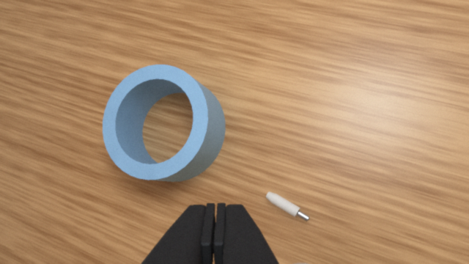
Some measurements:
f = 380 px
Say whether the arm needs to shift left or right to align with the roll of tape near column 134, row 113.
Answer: left
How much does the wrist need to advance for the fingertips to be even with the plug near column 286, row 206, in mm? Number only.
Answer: 191
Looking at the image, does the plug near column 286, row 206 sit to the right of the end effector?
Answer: yes
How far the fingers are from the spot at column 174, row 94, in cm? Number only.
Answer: 28.3
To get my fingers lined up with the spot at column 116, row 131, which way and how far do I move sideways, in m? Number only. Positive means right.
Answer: -0.101
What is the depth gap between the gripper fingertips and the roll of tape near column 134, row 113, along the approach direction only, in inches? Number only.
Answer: 10.1
